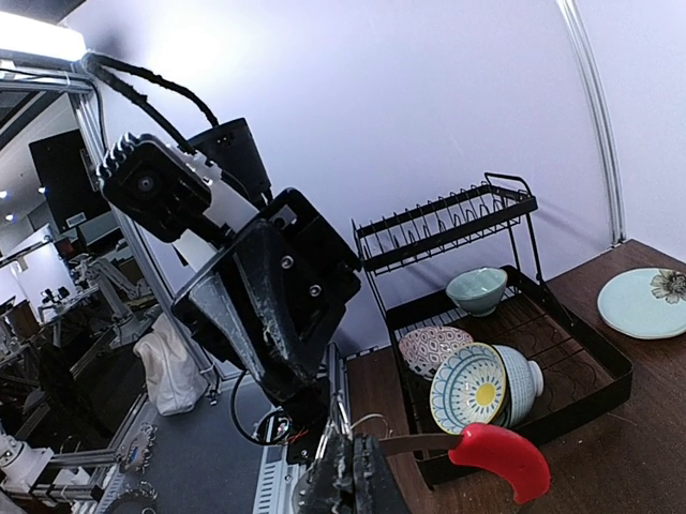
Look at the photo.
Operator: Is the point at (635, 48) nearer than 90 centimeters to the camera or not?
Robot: Yes.
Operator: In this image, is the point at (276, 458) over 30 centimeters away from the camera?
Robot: Yes.
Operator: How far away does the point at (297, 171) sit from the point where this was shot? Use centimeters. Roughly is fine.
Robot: 65 centimeters.
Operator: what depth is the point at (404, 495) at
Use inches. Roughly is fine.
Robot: 15 inches.
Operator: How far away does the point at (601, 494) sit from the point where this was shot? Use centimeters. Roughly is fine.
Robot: 26 centimeters.
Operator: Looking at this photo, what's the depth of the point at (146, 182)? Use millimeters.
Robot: 146 millimeters.
